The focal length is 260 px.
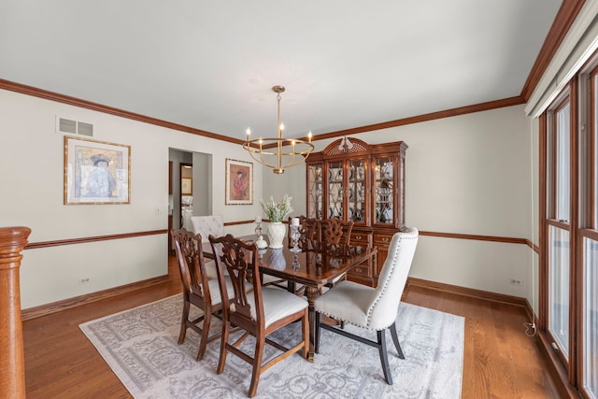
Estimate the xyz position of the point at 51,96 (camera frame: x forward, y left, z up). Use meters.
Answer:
(2.84, 2.72, 1.13)

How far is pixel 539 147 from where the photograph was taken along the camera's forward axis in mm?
2428

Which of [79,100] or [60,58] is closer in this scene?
[60,58]

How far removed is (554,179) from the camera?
2.23 m

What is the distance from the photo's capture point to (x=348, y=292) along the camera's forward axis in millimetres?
2170

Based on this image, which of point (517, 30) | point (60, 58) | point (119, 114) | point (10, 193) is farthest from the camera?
point (119, 114)

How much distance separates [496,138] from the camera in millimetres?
3135

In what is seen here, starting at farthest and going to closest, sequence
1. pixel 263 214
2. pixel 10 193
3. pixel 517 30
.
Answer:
pixel 263 214 → pixel 10 193 → pixel 517 30

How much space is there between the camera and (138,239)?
3.65 m

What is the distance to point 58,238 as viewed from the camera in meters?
2.95

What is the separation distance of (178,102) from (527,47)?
11.1 feet

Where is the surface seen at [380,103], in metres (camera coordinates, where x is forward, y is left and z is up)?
(3.13, -0.99, 1.17)

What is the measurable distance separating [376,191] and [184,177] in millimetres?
4429

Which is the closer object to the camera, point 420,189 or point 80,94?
point 80,94

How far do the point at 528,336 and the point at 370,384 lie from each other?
67.0 inches

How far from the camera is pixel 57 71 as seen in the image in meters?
2.36

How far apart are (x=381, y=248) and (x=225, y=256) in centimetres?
243

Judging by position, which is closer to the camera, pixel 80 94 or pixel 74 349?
pixel 74 349

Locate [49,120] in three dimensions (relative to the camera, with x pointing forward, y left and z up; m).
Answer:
(2.87, 2.77, 0.88)

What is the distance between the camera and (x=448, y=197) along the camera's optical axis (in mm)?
3477

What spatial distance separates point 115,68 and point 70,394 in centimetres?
252

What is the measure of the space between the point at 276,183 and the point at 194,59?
3281 mm

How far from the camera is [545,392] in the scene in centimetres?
172
